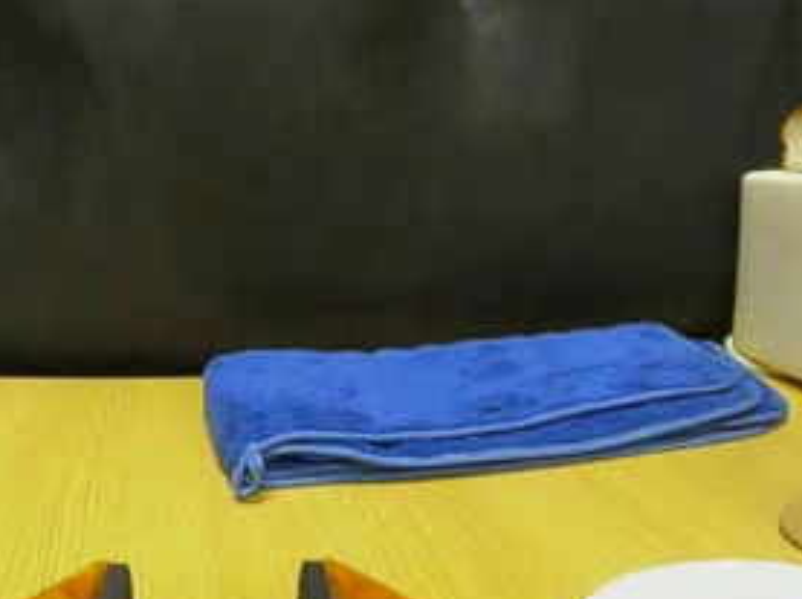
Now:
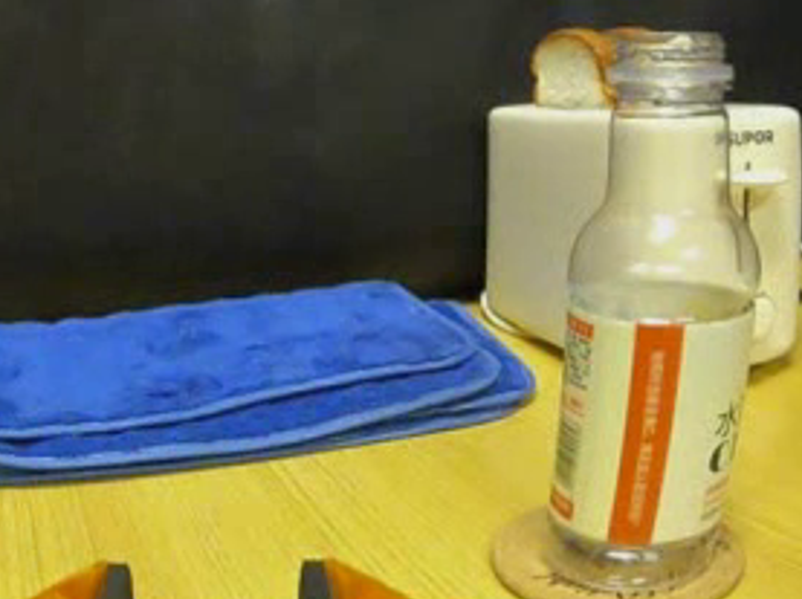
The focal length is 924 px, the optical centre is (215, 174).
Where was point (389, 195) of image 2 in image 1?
[658, 247]
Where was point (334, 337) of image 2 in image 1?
[620, 366]
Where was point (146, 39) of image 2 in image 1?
[459, 104]
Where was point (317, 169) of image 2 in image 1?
[598, 223]
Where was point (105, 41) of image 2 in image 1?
[424, 106]
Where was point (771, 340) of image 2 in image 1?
out of view
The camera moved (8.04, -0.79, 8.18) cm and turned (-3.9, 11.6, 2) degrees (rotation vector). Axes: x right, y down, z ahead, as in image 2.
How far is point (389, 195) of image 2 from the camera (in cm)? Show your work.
In image 1: (658, 247)
Lens distortion: too large to triangulate
Depth ≈ 61.1 cm
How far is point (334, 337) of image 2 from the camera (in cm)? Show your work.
In image 1: (620, 366)
Lens distortion: too large to triangulate
Depth ≈ 50.4 cm
